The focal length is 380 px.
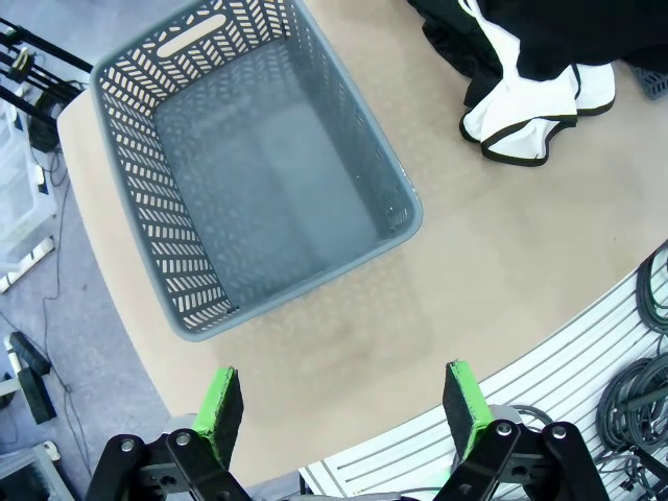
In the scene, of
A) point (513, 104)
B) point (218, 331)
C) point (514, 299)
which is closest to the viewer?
point (218, 331)

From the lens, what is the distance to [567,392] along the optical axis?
0.515 metres

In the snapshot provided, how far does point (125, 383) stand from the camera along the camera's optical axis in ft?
4.383

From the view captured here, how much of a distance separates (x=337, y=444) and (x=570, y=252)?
0.356 meters

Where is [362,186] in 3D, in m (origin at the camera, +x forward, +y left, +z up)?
(0.401, -0.033, 0.071)

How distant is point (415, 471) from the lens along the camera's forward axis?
52.8 centimetres

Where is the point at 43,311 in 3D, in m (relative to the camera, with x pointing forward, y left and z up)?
(1.370, 1.334, -0.275)

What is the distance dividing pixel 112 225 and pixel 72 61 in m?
1.120

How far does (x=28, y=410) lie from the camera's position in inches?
53.95

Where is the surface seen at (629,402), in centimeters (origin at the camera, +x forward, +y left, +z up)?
(46.2, -51.1, -25.7)

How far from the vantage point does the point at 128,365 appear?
4.386 ft

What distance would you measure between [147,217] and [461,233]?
1.058ft

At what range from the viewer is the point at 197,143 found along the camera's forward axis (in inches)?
16.46

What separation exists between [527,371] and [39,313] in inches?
74.16

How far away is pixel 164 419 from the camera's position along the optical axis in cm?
132.2

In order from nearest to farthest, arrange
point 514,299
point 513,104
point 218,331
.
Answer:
point 218,331, point 513,104, point 514,299

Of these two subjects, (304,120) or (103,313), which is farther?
(103,313)

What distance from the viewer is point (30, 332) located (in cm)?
137.4

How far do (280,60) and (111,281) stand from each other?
0.347 m

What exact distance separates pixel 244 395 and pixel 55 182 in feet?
5.214

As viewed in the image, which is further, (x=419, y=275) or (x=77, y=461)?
(x=77, y=461)

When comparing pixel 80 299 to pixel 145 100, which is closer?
pixel 145 100

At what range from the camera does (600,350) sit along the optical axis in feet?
1.684
